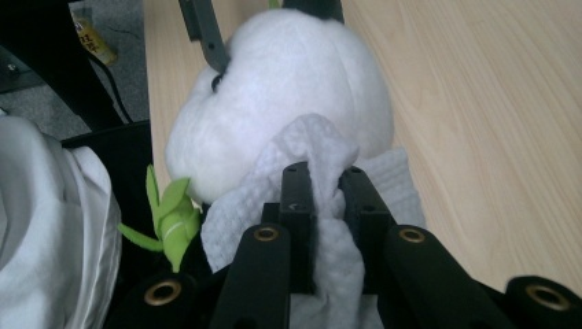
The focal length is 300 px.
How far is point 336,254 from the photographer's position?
0.079 meters

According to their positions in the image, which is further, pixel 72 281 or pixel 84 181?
pixel 84 181

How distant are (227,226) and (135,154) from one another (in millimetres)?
332

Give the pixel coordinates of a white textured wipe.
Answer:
[312, 147]

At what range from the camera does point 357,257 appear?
0.079 m

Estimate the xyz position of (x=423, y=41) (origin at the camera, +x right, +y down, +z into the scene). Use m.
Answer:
(0.130, -0.121, 0.288)

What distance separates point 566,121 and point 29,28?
54.0 cm

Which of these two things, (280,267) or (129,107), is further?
(129,107)

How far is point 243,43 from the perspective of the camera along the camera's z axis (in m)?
0.157

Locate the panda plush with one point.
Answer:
(288, 88)

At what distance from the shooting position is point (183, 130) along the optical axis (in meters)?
0.153

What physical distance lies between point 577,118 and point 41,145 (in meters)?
0.513

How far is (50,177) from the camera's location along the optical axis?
294 mm

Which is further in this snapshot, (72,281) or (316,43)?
(72,281)

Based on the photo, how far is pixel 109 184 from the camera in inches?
12.82

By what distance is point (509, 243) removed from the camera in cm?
21.9

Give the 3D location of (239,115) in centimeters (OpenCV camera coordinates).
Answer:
(-2.4, -2.4, 14.3)

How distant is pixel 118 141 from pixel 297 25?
34.4 cm

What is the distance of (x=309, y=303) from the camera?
0.078m
